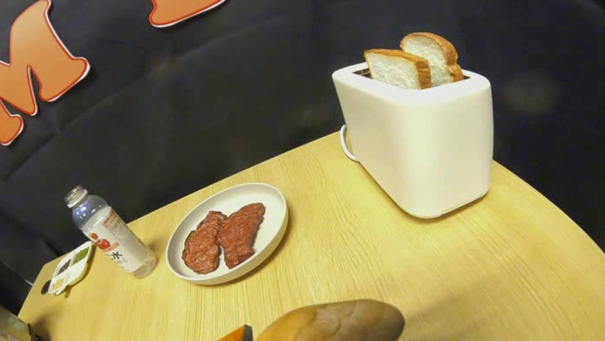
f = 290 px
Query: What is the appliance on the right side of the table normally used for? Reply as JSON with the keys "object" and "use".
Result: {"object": "toaster", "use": "browning slices of bread with heat"}
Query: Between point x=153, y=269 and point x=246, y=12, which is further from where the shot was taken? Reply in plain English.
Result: point x=246, y=12
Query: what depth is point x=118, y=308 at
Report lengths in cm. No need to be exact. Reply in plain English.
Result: Somewhere near 32 cm.
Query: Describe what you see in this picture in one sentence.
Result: A light wooden table in front of a dark backdrop with orange lettering holds a white toaster with two slices of bread, a plate with two pieces of cooked-looking meat, a clear bottle with a label, and a small sectioned dish.
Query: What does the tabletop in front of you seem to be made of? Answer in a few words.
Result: Light-coloured wood or wood laminate
